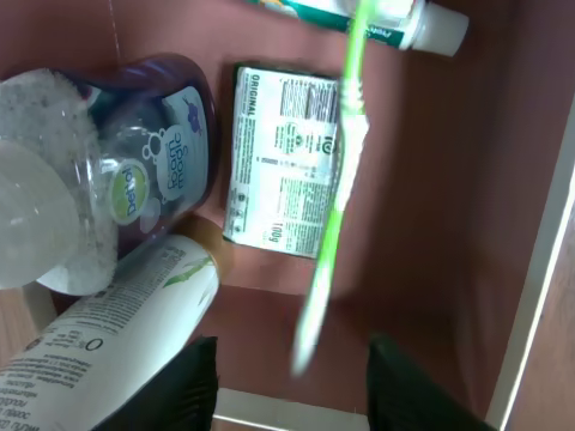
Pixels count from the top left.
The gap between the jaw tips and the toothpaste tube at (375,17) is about 5.1 inches.
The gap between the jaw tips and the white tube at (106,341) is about 3.1 inches.
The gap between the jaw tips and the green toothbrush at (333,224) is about 3.9 inches.
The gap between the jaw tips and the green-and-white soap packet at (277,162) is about 4.0 inches.
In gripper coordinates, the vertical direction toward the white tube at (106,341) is down.
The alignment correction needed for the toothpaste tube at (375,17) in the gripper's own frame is 1.5 inches right and 3.0 inches up.
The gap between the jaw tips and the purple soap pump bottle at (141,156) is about 3.3 inches.
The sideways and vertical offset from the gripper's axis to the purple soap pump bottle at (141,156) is 1.9 inches left and 1.2 inches up.
